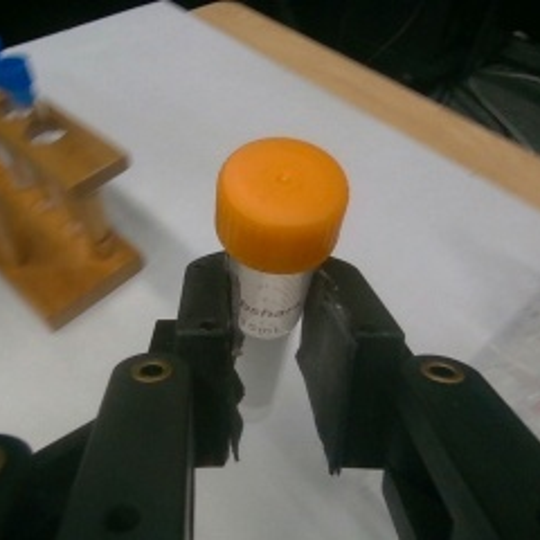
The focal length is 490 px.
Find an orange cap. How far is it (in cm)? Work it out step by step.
Pixel: (282, 181)
Endpoints: (282, 138), (282, 273)
Apparent span = 273 - 138 = 135 px
Actual span ≈ 1.9 cm
Depth = focal length * actual span / apparent span = 490 * 1.9 / 135 = 6.9 cm
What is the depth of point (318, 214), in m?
0.062
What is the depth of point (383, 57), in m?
1.450
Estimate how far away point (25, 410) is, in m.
0.243
